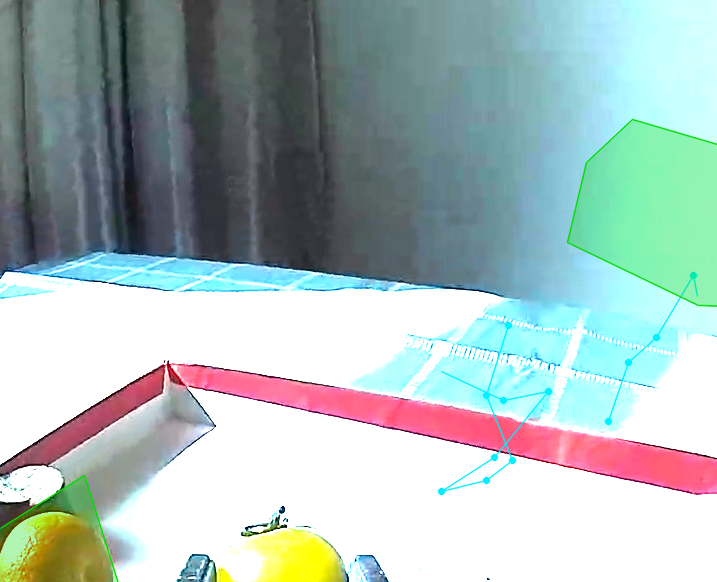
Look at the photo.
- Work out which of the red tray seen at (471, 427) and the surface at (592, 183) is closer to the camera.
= red tray seen at (471, 427)
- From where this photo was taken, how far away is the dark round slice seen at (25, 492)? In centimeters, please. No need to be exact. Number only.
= 25
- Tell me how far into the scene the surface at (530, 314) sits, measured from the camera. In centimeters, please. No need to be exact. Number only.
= 58
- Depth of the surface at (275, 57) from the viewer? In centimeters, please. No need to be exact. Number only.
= 132
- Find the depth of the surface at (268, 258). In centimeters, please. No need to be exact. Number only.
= 138
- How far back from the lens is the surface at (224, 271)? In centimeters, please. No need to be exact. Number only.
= 69
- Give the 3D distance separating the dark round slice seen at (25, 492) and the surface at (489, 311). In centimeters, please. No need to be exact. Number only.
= 42
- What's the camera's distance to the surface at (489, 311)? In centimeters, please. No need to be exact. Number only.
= 59
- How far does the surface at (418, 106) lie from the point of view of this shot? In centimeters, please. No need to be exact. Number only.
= 125
